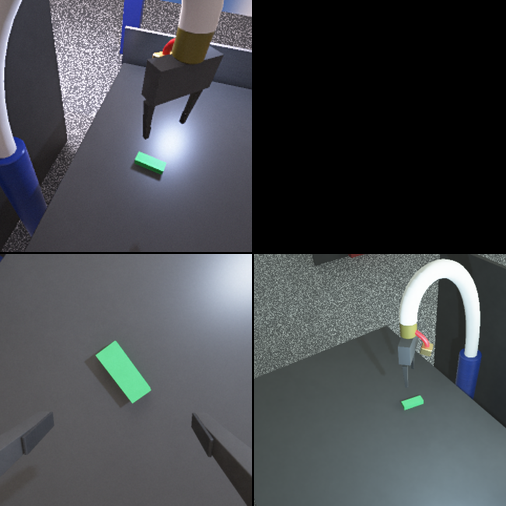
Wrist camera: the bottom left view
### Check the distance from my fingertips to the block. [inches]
4.7 in.

